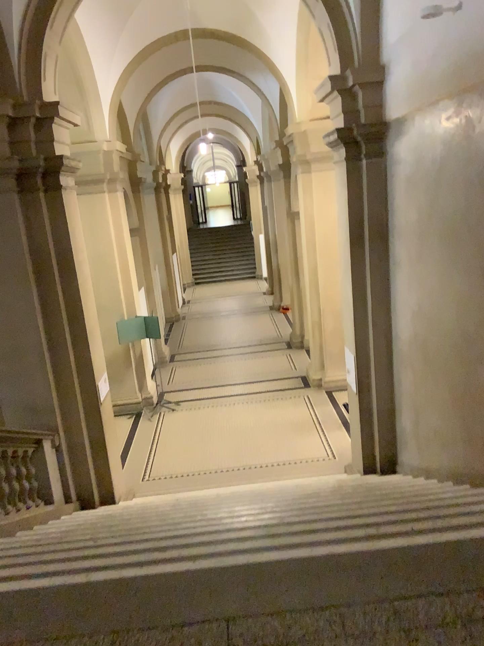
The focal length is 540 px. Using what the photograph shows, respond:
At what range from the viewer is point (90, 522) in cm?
365

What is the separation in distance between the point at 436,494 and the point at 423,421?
1.39 meters

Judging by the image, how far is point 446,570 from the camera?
2105mm

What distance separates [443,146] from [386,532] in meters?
2.69

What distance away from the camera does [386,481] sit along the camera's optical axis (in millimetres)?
4219

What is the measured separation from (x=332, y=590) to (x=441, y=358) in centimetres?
268

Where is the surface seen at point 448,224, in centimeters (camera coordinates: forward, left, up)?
(390, -151, 66)

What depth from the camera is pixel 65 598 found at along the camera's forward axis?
7.04ft

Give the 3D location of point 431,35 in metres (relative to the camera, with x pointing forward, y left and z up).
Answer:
(3.81, -1.35, 1.99)

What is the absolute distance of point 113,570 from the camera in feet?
8.09

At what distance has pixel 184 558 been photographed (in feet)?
8.27

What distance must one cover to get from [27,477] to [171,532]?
2.22m

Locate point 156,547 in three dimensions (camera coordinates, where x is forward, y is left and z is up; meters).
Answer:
(2.81, 0.44, -1.21)

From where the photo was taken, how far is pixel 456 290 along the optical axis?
3939mm

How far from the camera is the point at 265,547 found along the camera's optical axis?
8.14 ft

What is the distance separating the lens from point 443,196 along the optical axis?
155 inches
